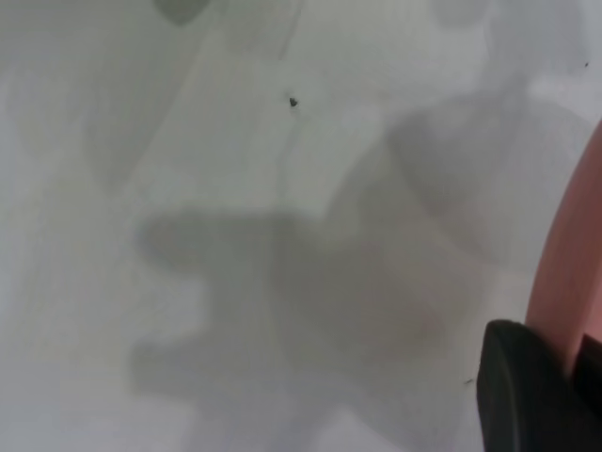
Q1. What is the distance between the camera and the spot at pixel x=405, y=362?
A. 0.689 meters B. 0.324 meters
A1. B.

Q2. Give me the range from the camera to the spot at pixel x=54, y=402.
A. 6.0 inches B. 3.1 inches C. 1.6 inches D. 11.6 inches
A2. D.

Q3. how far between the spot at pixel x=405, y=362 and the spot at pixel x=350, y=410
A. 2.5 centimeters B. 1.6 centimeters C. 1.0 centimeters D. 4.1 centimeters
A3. D.

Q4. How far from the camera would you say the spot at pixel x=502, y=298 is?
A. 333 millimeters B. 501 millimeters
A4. A.

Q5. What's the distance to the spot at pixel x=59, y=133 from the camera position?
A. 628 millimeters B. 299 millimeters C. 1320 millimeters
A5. B.

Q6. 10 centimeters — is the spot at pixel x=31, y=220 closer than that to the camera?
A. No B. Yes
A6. A.

